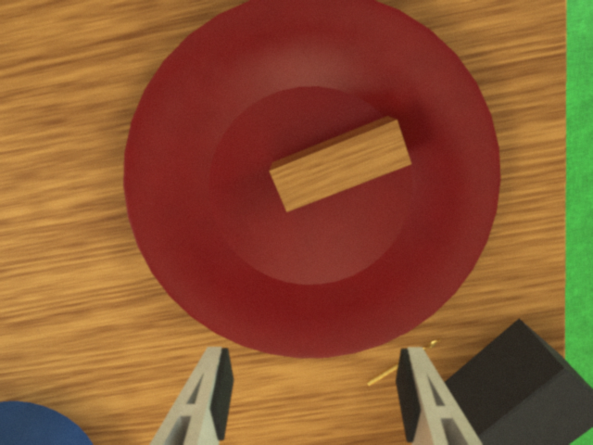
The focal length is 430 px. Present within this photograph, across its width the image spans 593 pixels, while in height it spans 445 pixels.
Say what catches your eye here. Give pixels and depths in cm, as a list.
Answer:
- plate (336, 244): 28.1 cm
- block (340, 163): 23.7 cm

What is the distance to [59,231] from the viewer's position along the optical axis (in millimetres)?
285

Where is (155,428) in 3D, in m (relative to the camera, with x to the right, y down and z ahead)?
(-0.109, 0.159, 0.334)

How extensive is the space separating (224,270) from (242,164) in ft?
0.230

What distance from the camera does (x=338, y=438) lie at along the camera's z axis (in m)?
0.335

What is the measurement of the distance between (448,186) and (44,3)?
0.835 feet

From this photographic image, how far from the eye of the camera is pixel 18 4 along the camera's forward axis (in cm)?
24.3

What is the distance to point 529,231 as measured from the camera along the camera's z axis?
0.919 feet

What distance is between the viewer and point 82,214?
0.281m

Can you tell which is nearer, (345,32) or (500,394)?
(345,32)

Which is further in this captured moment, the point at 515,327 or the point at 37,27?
the point at 515,327

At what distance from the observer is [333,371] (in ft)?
1.036

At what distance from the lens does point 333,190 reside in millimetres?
242

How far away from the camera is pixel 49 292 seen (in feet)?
0.982

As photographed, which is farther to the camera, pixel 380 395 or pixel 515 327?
pixel 380 395

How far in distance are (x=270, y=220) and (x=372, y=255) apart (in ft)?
0.233

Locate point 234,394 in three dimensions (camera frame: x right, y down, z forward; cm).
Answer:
(-4.6, 12.8, 32.3)

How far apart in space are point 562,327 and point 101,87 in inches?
13.42
